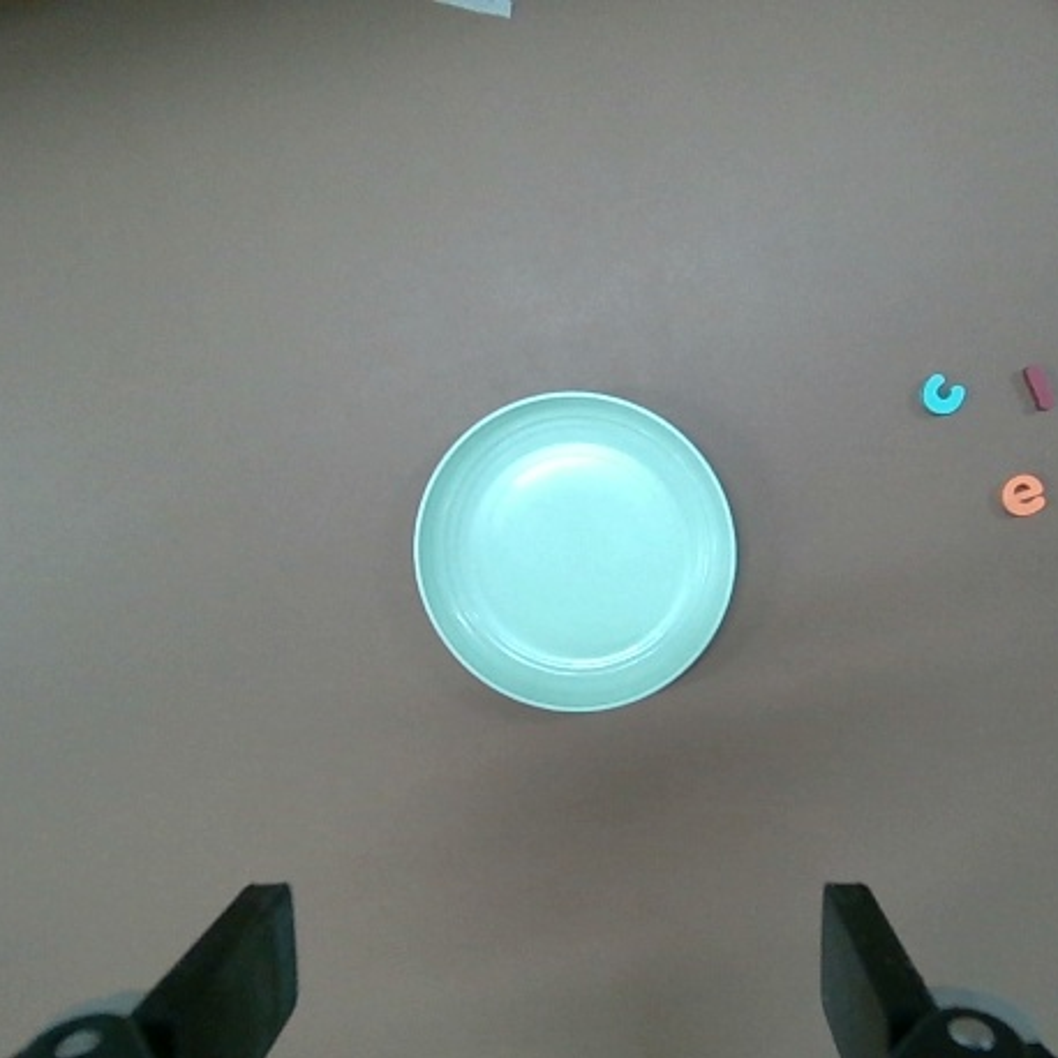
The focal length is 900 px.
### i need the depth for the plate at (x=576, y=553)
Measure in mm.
567 mm

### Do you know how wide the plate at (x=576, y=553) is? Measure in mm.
197 mm

